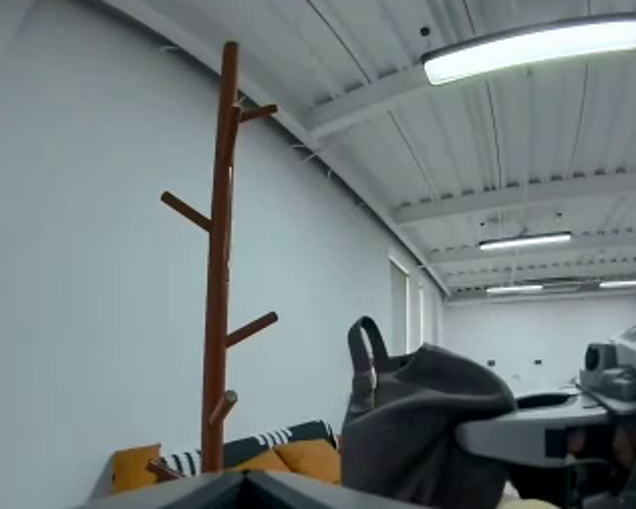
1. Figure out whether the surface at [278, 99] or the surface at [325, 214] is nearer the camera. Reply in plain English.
It's the surface at [278, 99].
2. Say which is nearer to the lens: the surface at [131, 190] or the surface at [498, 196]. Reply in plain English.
Closer: the surface at [131, 190]
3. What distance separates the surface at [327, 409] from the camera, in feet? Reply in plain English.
It's roughly 6.5 ft from the lens.
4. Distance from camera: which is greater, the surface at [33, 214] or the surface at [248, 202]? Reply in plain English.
I think the surface at [248, 202].
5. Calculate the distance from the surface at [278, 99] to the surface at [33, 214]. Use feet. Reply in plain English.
About 5.0 ft, straight-line.
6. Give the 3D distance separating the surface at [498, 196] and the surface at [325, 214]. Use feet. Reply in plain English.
About 5.9 ft apart.
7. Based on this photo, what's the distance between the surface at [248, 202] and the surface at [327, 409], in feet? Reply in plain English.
They're about 4.9 ft apart.
